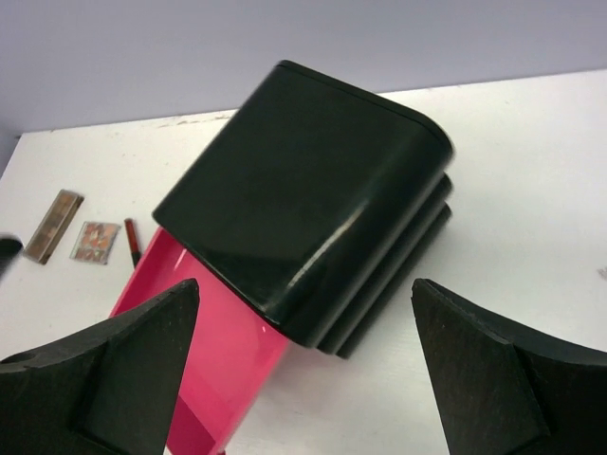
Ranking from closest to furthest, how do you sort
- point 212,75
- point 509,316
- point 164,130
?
point 509,316 → point 212,75 → point 164,130

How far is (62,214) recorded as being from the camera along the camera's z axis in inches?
24.91

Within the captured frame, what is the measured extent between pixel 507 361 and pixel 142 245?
1.848 feet

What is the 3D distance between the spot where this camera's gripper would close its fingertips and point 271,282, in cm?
12.1

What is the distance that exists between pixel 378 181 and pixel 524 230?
0.731 feet

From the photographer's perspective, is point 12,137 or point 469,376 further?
point 12,137

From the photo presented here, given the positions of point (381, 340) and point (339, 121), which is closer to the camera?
point (339, 121)

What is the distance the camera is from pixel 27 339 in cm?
56.3

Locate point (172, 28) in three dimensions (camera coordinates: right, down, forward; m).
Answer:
(-0.176, -0.261, 0.479)

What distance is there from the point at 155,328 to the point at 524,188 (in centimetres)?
42.8

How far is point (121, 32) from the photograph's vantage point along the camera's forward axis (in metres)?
0.496

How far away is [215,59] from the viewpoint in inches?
20.31

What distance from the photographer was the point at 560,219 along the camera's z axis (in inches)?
15.36

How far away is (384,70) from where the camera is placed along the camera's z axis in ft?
1.606

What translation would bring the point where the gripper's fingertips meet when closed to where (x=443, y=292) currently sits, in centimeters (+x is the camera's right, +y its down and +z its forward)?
(4.6, -0.3, -2.7)

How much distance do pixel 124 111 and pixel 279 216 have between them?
52.3 centimetres

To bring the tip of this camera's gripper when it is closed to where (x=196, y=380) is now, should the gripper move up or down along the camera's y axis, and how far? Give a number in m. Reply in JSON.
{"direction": "down", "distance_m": 0.112}

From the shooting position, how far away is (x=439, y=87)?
500 mm

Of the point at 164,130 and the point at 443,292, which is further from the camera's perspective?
the point at 164,130

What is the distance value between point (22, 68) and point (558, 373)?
30.91 inches

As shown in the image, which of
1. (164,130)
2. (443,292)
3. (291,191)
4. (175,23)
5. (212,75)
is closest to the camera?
(443,292)

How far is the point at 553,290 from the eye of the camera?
0.368m

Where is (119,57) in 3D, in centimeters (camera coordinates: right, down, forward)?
(-27.5, -25.2, 53.8)

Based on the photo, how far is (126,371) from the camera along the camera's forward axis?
90 millimetres

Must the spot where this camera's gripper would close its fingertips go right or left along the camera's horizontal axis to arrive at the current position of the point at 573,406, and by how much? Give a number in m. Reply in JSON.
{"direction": "right", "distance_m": 0.045}

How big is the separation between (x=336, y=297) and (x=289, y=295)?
35 mm

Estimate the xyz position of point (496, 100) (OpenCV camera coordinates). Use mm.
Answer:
(237, -164, 466)
